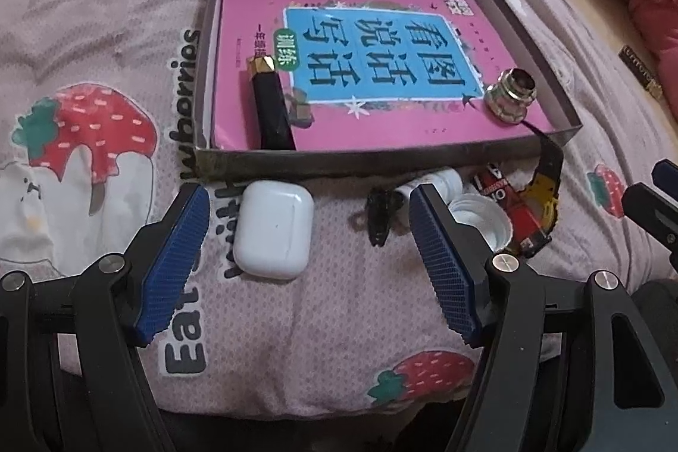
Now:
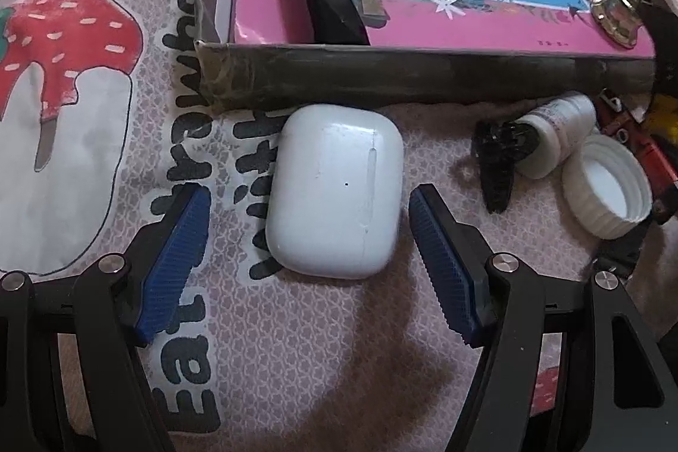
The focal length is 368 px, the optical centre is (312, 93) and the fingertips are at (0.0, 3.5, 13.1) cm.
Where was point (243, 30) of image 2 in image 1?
[219, 132]
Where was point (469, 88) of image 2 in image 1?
[366, 167]
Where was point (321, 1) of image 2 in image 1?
[266, 121]
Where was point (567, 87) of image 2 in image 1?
[444, 163]
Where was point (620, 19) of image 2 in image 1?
[504, 105]
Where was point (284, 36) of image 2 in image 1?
[245, 136]
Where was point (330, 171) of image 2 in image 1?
[268, 218]
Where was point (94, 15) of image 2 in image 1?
[120, 113]
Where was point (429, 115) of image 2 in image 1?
[335, 185]
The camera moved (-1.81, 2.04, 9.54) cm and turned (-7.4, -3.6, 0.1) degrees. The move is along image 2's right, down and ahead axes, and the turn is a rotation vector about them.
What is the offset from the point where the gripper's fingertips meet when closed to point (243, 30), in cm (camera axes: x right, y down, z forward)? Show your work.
Match in image 1: (219, 132)
Lens distortion: small
Corrected for the turn = (219, 132) rotated by (7.4, 3.6, -0.1) degrees = (244, 84)
Disparity in y = 84 − 30 = 54 px
Pixels from centre = 84 − 93 = -9 px
Depth = (focal length × move down − pixels from centre × move ahead) / disparity = (368 × 2.04 − (-9) × 9.54) / 54 = (750.72 − (-85.86)) / 54 = 836.58 / 54 = 15.5 cm
Right of the camera = (x − centre x) × depth / focal length = (243 − 312) × 15.5 / 368 = -2.9 cm
Down from the camera = (y − centre y) × depth / focal length = (30 − 93) × 15.5 / 368 = -2.7 cm
Offset = (right, down, depth) − fingertips = (-2.9, -2.7, 15.5) − (0.0, 3.5, 13.1) = (-2.9, -6.2, 2.4) cm
Between the fingers? no
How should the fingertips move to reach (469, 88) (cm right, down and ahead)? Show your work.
Match in image 1: (366, 167)
Lens distortion: too large to triangulate
Depth ≈ 13.9 cm
Right of the camera ≈ 6.3 cm
Down from the camera ≈ -0.2 cm
Offset = (right, down, depth) − fingertips = (6.3, -0.2, 13.9) − (0.0, 3.5, 13.1) = (6.3, -3.7, 0.8) cm
Between the fingers? no
